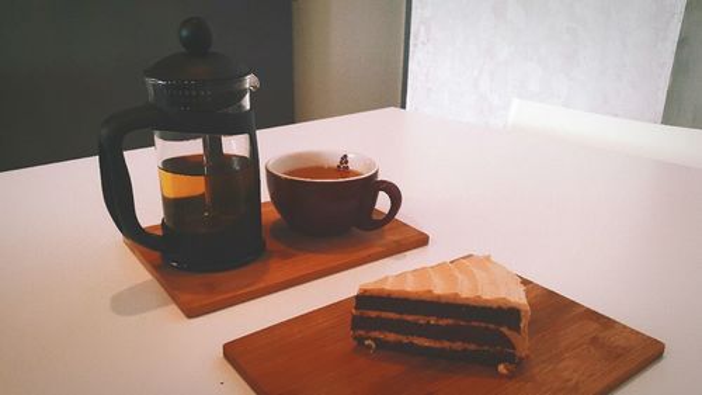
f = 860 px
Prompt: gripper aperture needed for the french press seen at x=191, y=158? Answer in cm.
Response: The width across the french press seen at x=191, y=158 works out to 11.9 centimeters.

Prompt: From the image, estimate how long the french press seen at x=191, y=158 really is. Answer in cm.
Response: The longest measurement of the french press seen at x=191, y=158 is around 19.3 centimeters.

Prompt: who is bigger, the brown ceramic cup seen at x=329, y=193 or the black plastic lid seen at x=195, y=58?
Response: If the brown ceramic cup seen at x=329, y=193 and the black plastic lid seen at x=195, y=58 were placed side by side, the bigger would be the brown ceramic cup.

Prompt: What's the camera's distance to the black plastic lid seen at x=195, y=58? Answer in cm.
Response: The depth at the black plastic lid seen at x=195, y=58 is 62.5 centimeters.

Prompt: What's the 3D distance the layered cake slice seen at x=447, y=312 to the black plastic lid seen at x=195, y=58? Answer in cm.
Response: The real-world distance between the layered cake slice seen at x=447, y=312 and the black plastic lid seen at x=195, y=58 is approximately 25.6 centimeters.

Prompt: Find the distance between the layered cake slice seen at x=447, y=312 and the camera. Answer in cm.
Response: The layered cake slice seen at x=447, y=312 has a depth from the camera of 58.0 centimeters.

